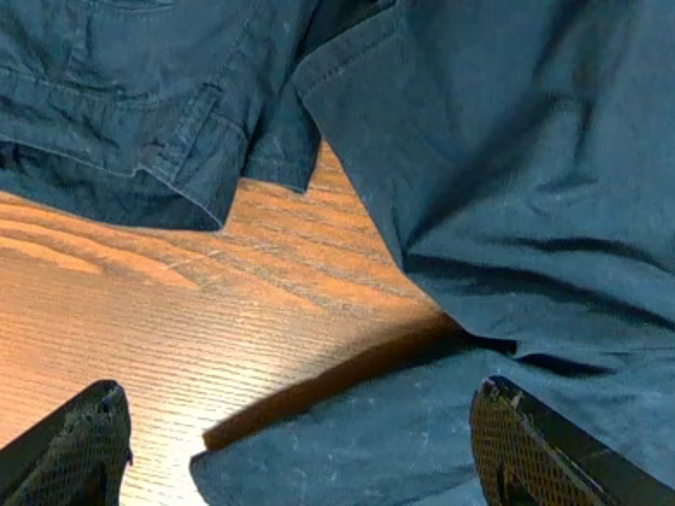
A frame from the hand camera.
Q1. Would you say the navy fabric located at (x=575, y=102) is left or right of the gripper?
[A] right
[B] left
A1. [A] right

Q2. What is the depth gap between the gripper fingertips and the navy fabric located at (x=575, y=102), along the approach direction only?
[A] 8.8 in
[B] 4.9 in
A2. [A] 8.8 in

